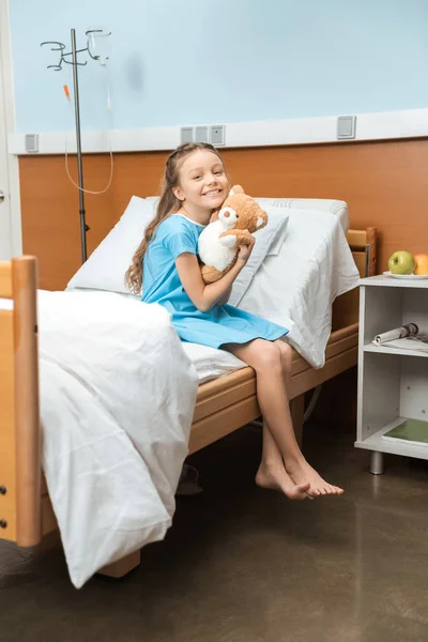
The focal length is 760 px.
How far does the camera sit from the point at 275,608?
1.50 metres

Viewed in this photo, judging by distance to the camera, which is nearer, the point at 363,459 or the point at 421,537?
the point at 421,537

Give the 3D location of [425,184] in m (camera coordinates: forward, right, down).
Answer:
(2.44, 0.68, -0.44)

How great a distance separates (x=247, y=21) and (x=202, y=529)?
1.78 m

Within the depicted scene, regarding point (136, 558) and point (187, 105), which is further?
point (187, 105)

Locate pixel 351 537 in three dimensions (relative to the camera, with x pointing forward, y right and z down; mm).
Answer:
(1824, 330, 520)

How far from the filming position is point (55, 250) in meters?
3.30

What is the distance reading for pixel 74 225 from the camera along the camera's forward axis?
10.6ft

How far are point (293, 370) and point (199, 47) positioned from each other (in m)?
1.39

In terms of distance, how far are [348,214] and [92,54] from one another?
1188mm

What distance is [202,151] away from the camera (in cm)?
198

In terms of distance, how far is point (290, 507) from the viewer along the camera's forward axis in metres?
2.01

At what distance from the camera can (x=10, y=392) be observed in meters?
1.21

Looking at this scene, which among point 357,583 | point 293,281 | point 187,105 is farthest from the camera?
point 187,105

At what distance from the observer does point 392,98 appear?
2.45 metres

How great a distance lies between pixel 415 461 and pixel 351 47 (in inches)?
53.6

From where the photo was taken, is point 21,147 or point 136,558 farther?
point 21,147

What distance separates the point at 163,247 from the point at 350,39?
41.8 inches

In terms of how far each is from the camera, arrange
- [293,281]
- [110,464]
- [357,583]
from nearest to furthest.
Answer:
[110,464], [357,583], [293,281]

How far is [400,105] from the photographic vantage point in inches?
95.9

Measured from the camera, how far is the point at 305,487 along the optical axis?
5.81 feet

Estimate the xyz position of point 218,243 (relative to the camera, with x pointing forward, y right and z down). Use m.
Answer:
(1.86, 0.01, -0.19)

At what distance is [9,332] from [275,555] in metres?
0.88
